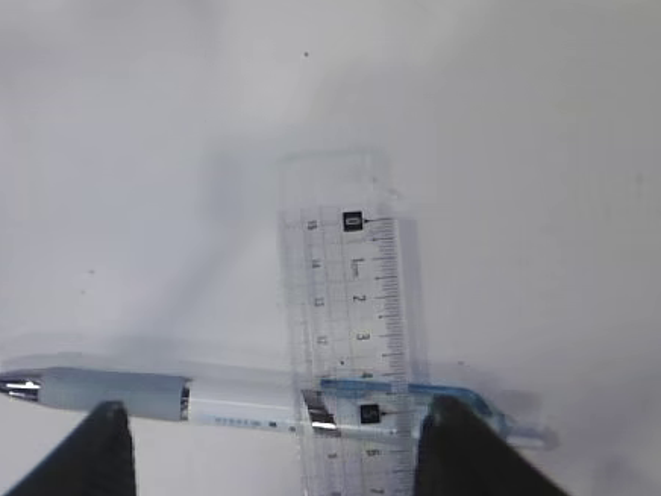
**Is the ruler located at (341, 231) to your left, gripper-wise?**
No

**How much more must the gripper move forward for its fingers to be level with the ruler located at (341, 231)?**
~0.089 m

